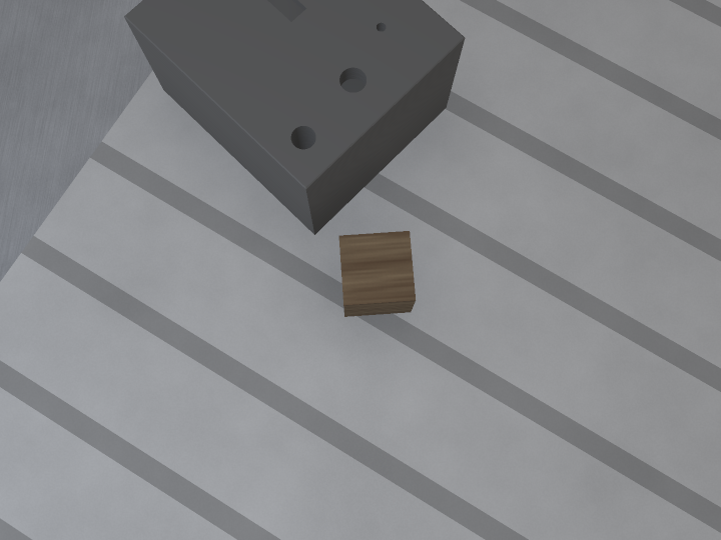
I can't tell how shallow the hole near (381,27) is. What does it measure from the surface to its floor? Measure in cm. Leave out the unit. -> 0.6
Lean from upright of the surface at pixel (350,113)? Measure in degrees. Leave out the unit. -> 90
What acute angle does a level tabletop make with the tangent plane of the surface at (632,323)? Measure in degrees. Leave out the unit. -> 0
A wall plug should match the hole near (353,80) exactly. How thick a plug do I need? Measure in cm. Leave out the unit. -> 1.1
